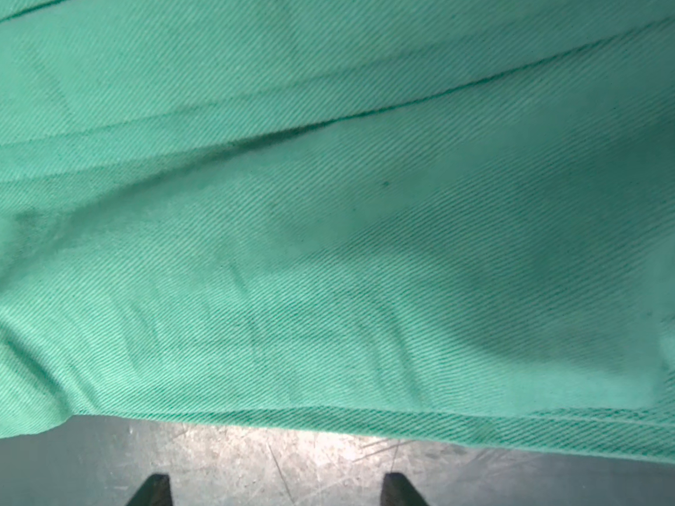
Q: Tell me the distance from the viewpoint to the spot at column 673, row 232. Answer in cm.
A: 13.2 centimetres
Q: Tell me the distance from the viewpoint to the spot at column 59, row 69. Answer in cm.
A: 13.1 centimetres
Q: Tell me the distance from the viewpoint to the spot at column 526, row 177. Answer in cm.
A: 14.0 centimetres
